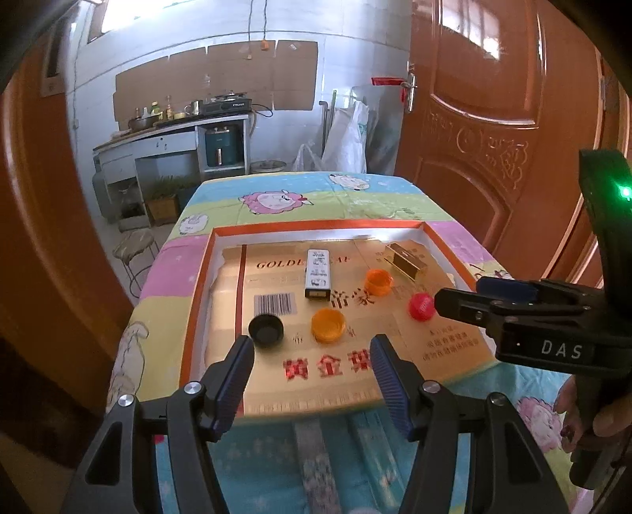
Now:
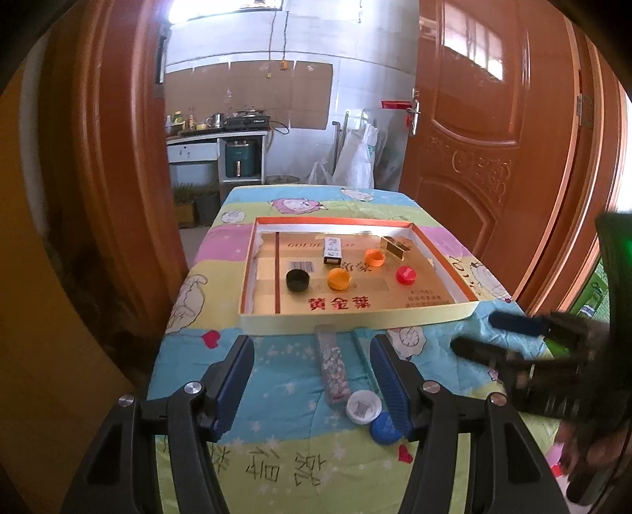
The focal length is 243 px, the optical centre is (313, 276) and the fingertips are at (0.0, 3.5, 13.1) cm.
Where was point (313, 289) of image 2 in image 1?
[289, 344]
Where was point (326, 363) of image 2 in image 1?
[309, 482]
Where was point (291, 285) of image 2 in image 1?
[259, 336]
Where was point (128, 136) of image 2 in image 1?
out of view
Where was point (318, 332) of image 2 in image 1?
[296, 425]
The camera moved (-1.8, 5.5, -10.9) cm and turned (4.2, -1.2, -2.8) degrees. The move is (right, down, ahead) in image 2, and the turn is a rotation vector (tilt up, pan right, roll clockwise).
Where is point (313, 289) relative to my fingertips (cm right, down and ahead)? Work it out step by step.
Match in image 1: (289, 344)
Lens distortion: small
Without the rotation = (289, 344) rotated by (-4.2, 1.2, 2.8) degrees = (290, 362)
Shift in y = 362 - 289 = 73 px
Pixels from centre = 362 - 276 = 86 px
Depth = (focal length × move down - pixels from centre × move ahead) / shift = (243 × 5.5 - 86 × (-10.9)) / 73 = (1336.5 - (-937.4)) / 73 = 2273.9 / 73 = 31.1 cm
Right of the camera = (x - centre x) × depth / focal length = (313 - 313) × 31.1 / 243 = 0.0 cm
Down from the camera = (y - centre y) × depth / focal length = (289 - 276) × 31.1 / 243 = 1.7 cm
From the fingertips = (right, down, depth) - fingertips = (0.0, 1.7, 31.1) - (0.0, 3.5, 13.1) = (0.0, -1.8, 18.0) cm
Would closing now pinch that exact spot? no
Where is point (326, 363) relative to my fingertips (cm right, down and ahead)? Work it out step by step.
Match in image 1: (309, 482)
Lens distortion: too large to triangulate
Depth ≈ 20.8 cm
Right of the camera ≈ 1.1 cm
Down from the camera ≈ 7.8 cm
From the fingertips = (right, down, depth) - fingertips = (1.1, 7.8, 20.8) - (0.0, 3.5, 13.1) = (1.1, 4.3, 7.7) cm
Would closing now pinch that exact spot? no
